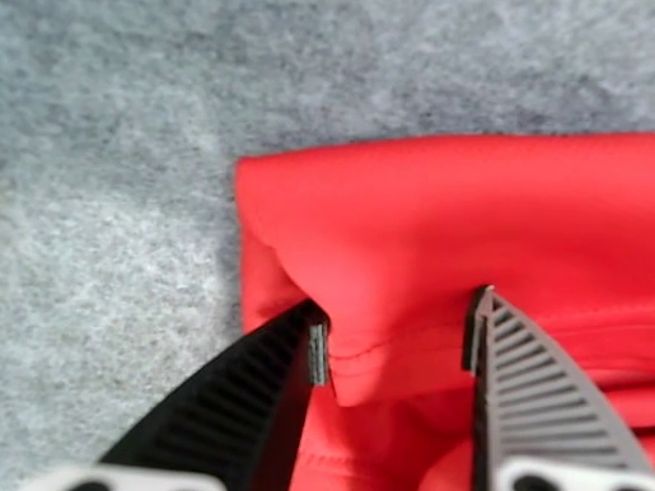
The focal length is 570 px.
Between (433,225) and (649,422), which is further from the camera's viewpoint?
(649,422)

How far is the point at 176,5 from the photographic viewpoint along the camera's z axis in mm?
93

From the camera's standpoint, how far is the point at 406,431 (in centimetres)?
14.2

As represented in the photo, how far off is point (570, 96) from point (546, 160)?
0.74 inches

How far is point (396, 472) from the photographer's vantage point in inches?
5.76

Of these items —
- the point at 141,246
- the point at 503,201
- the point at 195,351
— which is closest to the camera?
the point at 503,201

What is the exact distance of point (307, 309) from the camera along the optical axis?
12.1 centimetres

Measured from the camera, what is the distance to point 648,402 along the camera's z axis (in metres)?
0.13

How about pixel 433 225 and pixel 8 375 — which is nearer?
pixel 433 225

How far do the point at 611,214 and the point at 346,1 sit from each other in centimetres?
5.6

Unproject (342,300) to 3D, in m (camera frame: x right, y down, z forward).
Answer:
(0.003, 0.011, 0.115)

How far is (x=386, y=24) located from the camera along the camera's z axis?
93 mm

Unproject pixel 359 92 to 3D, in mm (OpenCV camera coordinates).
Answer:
(6, -27, 101)

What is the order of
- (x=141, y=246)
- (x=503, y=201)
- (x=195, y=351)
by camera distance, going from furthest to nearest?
(x=195, y=351) → (x=141, y=246) → (x=503, y=201)

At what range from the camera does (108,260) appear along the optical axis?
12.7 centimetres

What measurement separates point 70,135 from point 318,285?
5.4cm

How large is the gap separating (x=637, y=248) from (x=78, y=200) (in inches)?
4.19

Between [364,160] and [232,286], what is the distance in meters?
0.05

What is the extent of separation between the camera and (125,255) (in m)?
0.13

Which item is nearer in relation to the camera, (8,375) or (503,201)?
(503,201)

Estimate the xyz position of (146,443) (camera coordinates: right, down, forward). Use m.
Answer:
(-0.025, 0.028, 0.083)

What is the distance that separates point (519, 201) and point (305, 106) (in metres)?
0.04

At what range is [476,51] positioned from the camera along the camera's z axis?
95mm
